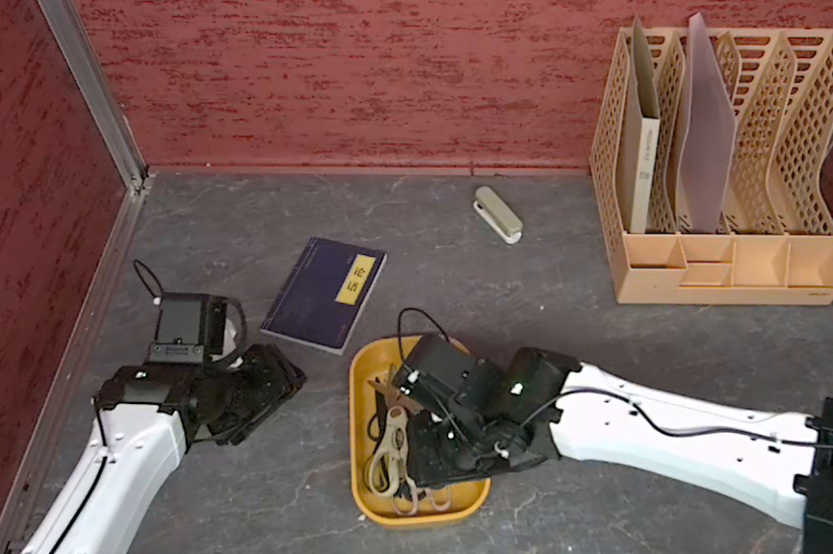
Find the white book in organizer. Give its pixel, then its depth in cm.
(643, 117), 88.0 cm
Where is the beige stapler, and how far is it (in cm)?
(488, 205), 114.8 cm
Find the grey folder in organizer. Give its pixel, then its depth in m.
(708, 149), 1.076 m
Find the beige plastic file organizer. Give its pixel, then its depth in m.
(708, 152), 1.074 m
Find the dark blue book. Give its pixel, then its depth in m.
(319, 305), 1.046 m
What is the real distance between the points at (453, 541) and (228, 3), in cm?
79.7
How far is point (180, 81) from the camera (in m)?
1.13
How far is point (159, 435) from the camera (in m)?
0.55
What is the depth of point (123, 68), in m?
1.11
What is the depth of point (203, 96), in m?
1.15
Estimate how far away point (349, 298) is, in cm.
105.0
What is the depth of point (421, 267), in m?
1.10
